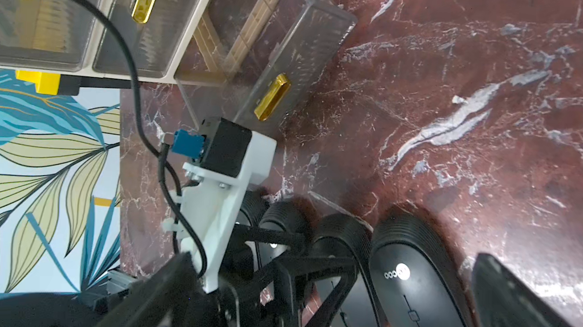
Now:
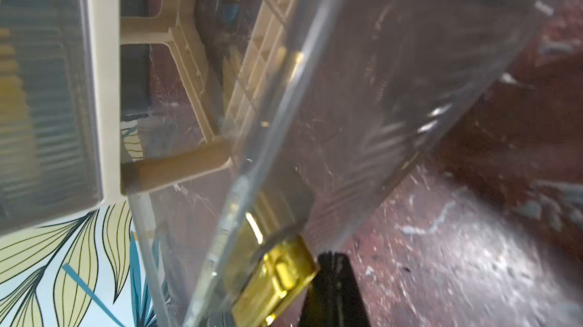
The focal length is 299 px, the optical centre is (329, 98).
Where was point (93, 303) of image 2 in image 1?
[46, 253]
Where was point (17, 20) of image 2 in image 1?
out of view
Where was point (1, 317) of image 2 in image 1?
out of view
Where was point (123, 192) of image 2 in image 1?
[174, 76]
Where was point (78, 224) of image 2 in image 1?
[48, 179]
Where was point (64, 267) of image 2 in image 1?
[27, 215]
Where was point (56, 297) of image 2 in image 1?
[14, 240]
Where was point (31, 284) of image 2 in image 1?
out of view
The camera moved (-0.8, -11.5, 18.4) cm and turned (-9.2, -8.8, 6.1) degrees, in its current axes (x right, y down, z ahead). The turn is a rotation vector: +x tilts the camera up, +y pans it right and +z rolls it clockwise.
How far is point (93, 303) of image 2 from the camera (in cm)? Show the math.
Match in image 1: (46, 253)
Lens distortion: small, but non-square pixels can throw off triangulation
Estimated depth ≈ 56.7 cm
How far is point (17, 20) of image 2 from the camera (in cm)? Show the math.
Match in image 1: out of view, so can't triangulate
Estimated depth ≈ 8.4 cm
